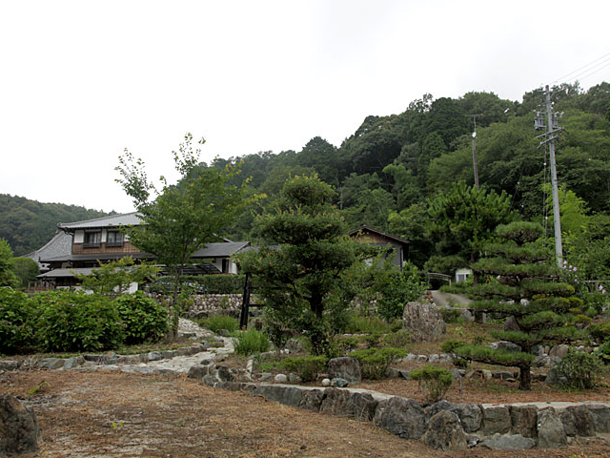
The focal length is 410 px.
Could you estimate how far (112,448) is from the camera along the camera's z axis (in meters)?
3.26

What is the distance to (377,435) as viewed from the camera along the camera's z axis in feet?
13.1

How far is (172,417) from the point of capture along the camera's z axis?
4304 mm

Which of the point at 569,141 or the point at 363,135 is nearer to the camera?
the point at 569,141

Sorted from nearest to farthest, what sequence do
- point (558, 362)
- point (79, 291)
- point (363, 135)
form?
1. point (558, 362)
2. point (79, 291)
3. point (363, 135)

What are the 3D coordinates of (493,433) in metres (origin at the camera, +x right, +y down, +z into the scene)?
(1.79, 1.94, 3.82)

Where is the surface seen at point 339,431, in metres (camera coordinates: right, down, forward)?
(0.35, 2.02, 4.07)

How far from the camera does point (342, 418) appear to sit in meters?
4.59

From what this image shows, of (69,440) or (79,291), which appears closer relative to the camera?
(69,440)

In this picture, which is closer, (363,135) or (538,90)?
(538,90)

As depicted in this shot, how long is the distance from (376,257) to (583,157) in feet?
74.5

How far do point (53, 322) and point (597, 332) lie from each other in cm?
984

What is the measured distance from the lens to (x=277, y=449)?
3435mm

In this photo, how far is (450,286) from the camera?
514 inches

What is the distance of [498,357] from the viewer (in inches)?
182

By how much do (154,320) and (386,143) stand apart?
38.3 metres

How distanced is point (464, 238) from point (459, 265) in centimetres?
106

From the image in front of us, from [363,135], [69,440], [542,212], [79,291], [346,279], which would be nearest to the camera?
[69,440]

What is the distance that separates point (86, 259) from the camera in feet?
94.3

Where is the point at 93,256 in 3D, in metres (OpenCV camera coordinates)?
(-14.85, 1.91, 29.15)

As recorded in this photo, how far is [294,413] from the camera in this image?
472 centimetres

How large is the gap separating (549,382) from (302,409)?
3.16 metres

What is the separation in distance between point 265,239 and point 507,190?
88.2 feet
